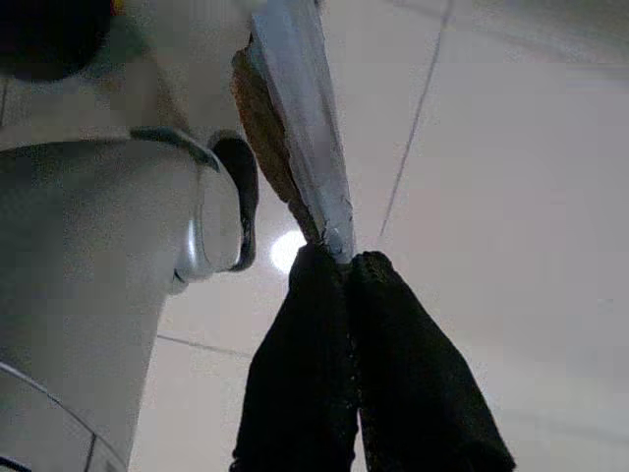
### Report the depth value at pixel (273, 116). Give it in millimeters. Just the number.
98

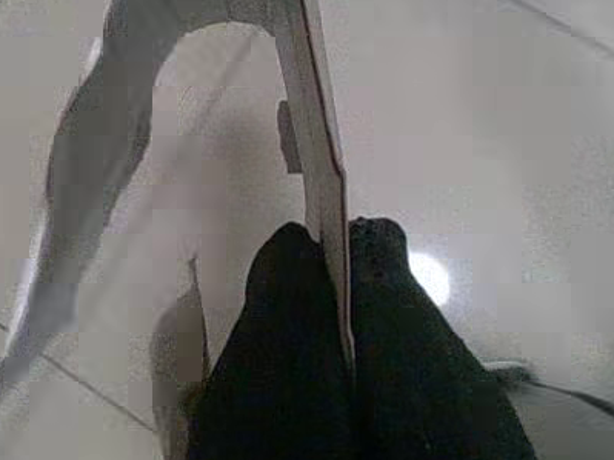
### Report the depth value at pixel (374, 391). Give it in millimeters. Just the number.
65

